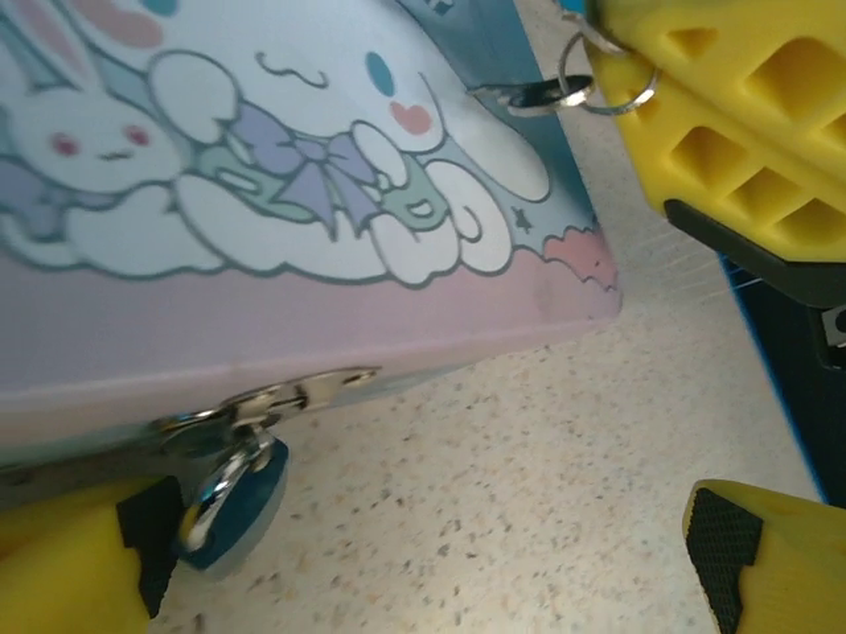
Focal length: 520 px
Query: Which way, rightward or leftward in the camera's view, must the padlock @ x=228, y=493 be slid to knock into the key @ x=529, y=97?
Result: rightward
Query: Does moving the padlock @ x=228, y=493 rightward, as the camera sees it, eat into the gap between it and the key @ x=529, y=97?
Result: yes
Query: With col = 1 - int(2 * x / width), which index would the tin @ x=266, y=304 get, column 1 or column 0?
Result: column 1
